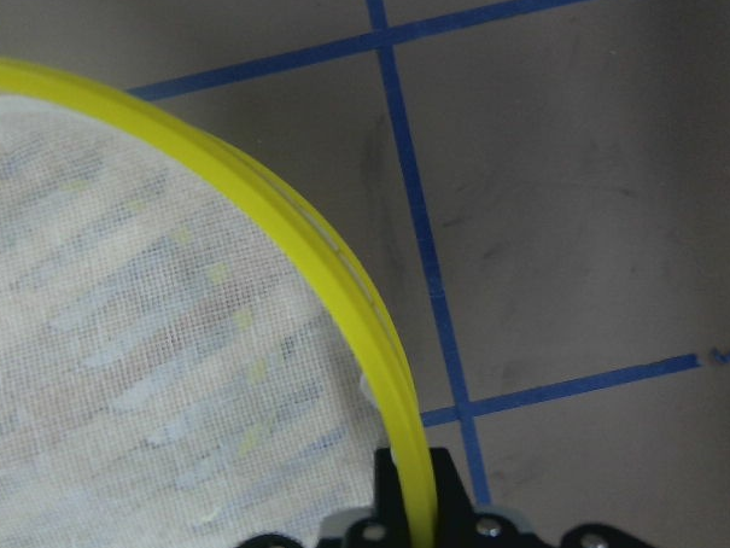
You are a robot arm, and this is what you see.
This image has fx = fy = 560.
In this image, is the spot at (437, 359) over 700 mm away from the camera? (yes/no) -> No.
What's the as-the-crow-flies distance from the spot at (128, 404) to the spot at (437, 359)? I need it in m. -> They're about 0.232 m apart.
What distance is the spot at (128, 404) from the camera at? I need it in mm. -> 152 mm from the camera.
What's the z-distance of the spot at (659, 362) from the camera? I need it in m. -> Close to 0.354 m.
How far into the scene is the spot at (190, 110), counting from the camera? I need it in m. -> It's 0.343 m away.
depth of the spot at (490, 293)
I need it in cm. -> The camera is 35.1 cm from the spot at (490, 293).
